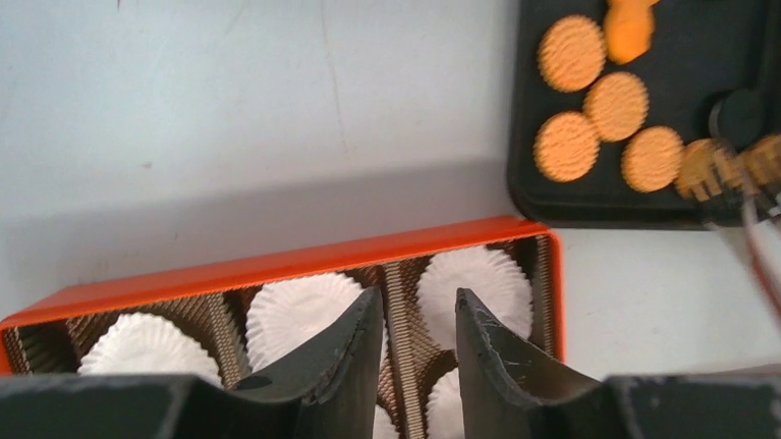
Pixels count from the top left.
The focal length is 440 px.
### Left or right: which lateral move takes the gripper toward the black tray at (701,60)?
right

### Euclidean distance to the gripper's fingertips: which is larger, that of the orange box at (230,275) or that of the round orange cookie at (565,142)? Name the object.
the round orange cookie

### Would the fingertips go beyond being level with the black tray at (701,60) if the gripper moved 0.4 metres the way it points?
yes

